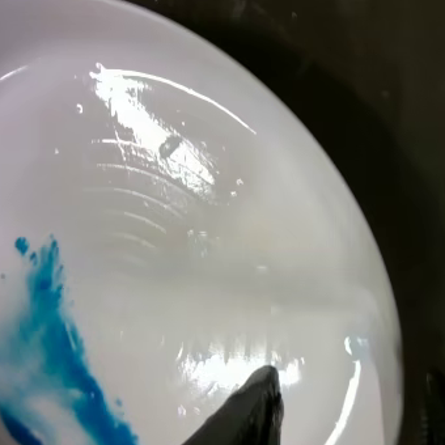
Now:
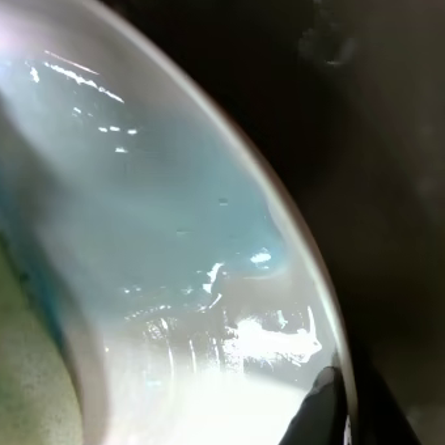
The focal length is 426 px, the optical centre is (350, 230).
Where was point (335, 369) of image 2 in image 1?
on the gripper
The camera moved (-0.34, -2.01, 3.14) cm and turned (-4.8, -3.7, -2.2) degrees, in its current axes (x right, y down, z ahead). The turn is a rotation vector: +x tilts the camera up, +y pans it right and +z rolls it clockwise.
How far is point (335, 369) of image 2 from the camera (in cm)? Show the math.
In image 1: it moves with the camera, so can't triangulate
Depth ≈ 8.9 cm
